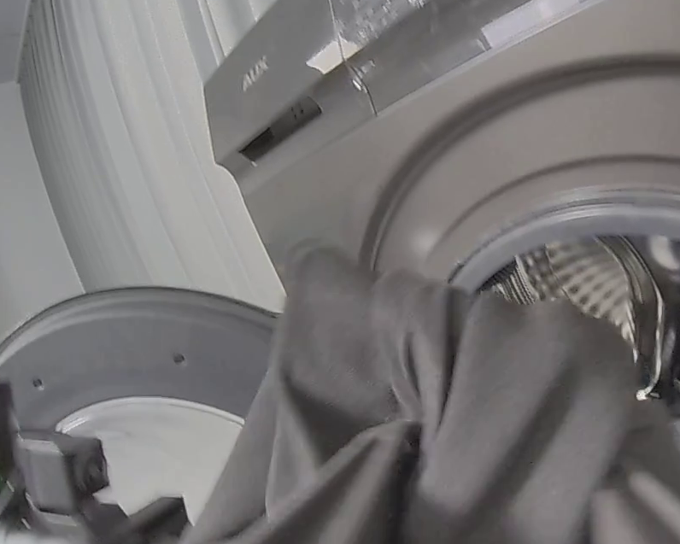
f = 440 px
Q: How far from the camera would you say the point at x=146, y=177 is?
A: 76 in
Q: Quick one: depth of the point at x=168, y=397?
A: 14 in
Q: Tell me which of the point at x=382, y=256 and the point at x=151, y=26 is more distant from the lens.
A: the point at x=151, y=26
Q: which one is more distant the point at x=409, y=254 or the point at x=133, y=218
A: the point at x=133, y=218
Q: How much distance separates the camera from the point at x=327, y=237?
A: 15 in
